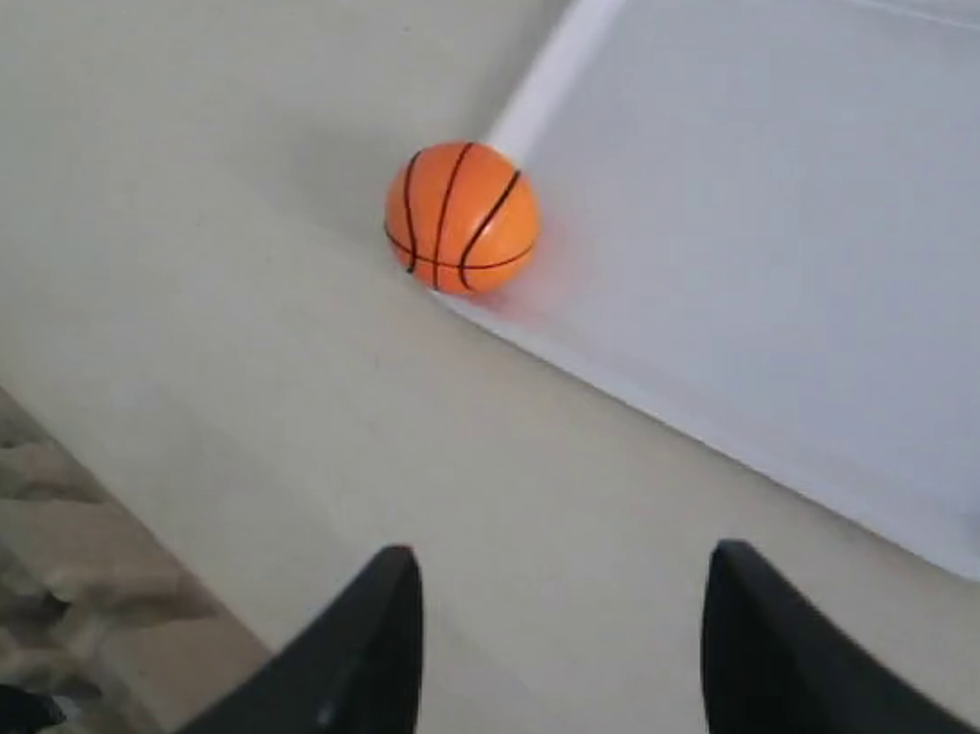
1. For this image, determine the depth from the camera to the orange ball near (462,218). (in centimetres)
31.8cm
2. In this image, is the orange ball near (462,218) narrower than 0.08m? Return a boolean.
true
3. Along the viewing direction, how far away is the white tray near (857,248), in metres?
0.326m
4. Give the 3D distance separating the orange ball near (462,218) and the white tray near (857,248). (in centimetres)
14.5cm
